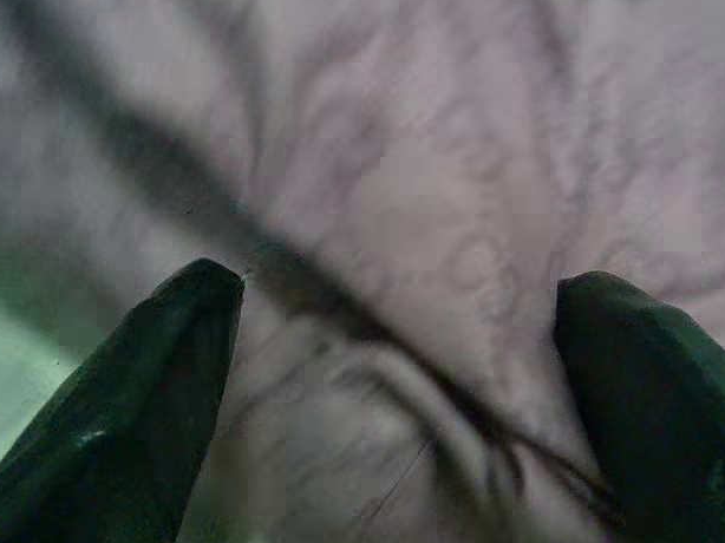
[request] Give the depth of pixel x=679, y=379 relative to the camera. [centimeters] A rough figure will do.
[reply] The depth is 6 cm.
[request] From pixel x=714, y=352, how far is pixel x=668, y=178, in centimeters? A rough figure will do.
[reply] About 6 cm.
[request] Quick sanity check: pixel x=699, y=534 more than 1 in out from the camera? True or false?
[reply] True
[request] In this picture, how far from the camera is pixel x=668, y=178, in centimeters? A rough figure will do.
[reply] 11 cm or so.
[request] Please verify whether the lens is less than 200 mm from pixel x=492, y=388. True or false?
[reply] True
